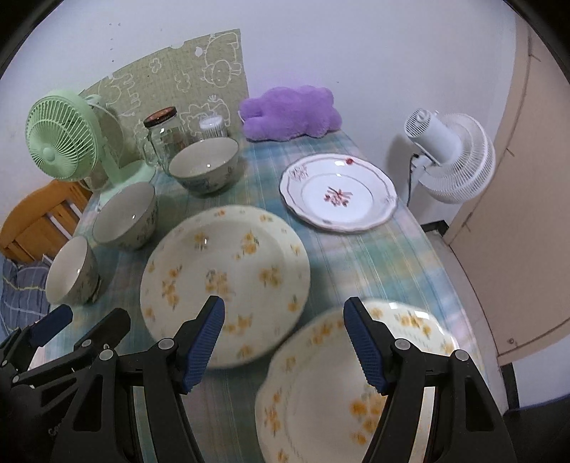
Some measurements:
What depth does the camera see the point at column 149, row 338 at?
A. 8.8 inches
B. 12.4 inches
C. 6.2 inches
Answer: A.
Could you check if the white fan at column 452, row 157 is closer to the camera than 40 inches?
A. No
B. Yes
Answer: B.
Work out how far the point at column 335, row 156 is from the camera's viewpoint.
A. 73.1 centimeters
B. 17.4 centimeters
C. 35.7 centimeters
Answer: C.
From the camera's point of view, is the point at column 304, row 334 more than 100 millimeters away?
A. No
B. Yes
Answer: B.
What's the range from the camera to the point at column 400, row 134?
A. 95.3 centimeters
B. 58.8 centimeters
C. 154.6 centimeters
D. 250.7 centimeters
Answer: B.
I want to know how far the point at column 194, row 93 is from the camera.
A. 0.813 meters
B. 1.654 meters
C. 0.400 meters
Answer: C.
